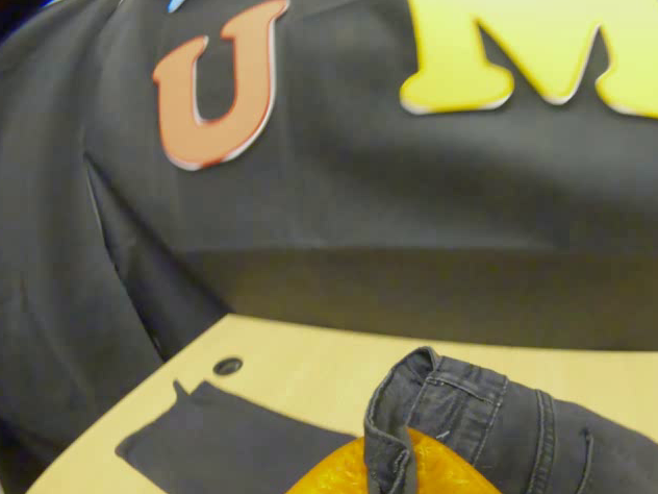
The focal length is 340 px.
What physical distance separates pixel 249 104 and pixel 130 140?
22.6cm

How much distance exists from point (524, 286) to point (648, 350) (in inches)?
8.99

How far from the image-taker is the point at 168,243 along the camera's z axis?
521mm

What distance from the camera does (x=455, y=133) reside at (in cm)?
29.3

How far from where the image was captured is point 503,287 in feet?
1.08

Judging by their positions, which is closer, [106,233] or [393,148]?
[393,148]

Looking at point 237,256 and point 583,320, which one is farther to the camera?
point 237,256

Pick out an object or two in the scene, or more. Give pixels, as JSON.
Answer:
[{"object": "dark grey jeans", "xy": [553, 454]}]

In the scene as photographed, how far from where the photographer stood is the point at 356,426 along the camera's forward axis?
11.71 inches

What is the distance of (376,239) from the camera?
14.79 inches

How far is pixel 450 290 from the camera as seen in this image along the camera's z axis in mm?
360

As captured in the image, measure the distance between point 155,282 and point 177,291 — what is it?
51mm

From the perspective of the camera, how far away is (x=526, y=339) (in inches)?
13.49

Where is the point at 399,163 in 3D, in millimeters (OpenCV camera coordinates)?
(70, -102, 337)

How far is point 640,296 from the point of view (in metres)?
0.25

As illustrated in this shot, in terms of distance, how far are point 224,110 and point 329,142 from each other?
0.550ft

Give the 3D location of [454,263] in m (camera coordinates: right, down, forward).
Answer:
(0.136, 0.018, 0.344)
